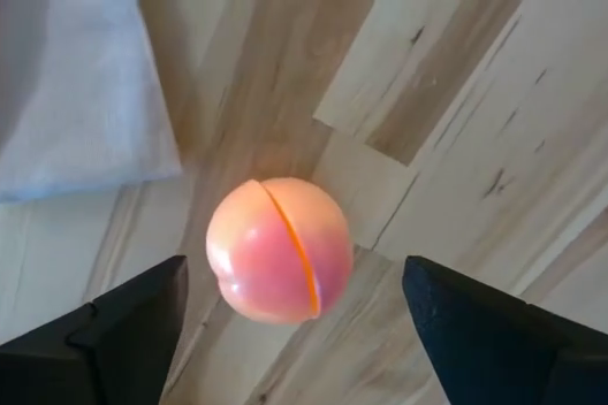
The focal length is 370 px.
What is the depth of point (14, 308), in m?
0.174
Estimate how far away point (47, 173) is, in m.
0.141
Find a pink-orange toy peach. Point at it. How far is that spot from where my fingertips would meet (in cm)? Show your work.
Where the fingertips would meet: pixel (306, 277), depth ≈ 11.0 cm
Pink-orange toy peach: pixel (280, 249), depth ≈ 12.2 cm
Ahead = object depth − fingertip depth = 12.2 − 11.0 = 1.2 cm
Right of the fingertips ≈ -0.7 cm
Down from the fingertips ≈ -0.7 cm
Straight-line distance = √(ahead² + right² + down²) = √(1.2² + (-0.7)² + (-0.7)²) = 1.6 cm
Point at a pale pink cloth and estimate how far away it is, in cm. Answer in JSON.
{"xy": [33, 116], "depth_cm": 13.2}
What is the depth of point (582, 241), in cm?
16.9
